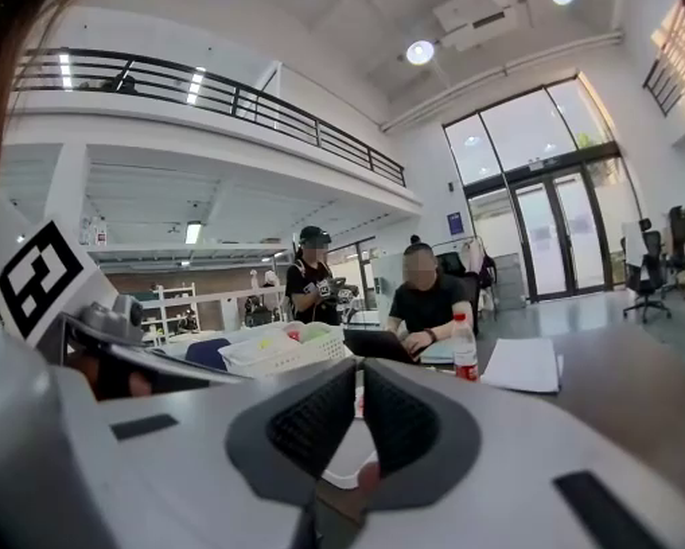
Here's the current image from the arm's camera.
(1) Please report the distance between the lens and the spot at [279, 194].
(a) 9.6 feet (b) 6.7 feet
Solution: a
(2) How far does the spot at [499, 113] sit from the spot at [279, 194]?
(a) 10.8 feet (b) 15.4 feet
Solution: b
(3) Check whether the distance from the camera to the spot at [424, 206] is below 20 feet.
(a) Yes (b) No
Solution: a
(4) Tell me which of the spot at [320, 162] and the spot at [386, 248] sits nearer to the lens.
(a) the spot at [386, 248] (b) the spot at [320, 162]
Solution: b
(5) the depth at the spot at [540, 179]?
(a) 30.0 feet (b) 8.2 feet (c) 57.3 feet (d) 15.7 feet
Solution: b
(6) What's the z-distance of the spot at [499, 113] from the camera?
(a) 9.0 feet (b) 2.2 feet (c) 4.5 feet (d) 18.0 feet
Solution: a
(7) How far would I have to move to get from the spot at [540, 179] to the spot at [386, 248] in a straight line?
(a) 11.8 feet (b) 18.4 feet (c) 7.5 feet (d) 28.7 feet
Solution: a
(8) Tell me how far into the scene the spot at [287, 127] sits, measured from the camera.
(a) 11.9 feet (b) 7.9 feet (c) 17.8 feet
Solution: b
